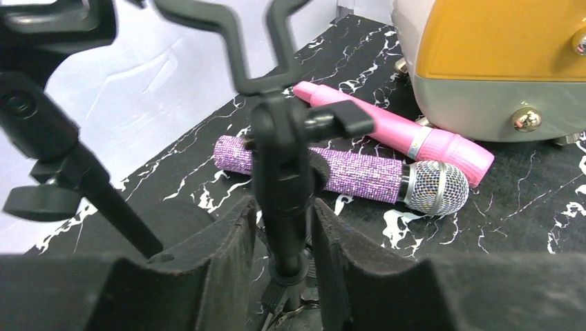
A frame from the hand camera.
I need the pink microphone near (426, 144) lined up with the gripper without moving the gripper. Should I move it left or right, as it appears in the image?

Left.

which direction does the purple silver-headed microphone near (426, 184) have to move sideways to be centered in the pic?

Left.

